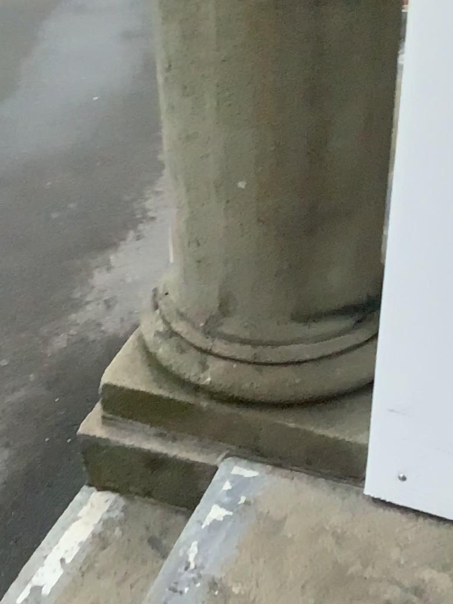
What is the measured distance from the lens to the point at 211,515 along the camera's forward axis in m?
1.68

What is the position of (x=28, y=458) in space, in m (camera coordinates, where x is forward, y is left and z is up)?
(2.15, 0.47, -0.37)

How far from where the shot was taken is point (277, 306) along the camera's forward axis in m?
1.70

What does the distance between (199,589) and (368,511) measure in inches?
13.9

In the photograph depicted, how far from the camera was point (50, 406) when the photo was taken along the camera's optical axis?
233 cm

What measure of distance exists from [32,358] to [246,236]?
1096mm

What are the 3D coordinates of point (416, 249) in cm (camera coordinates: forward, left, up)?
(139, -28, 8)

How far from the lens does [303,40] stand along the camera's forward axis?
1.42m

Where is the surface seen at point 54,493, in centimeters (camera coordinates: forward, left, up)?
(203, 38, -43)

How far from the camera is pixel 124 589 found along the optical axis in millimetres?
1740

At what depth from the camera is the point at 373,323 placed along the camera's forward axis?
172 centimetres

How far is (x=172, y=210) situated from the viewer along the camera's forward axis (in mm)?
1686

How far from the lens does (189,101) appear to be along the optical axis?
1.53 m

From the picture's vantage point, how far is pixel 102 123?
3.96m
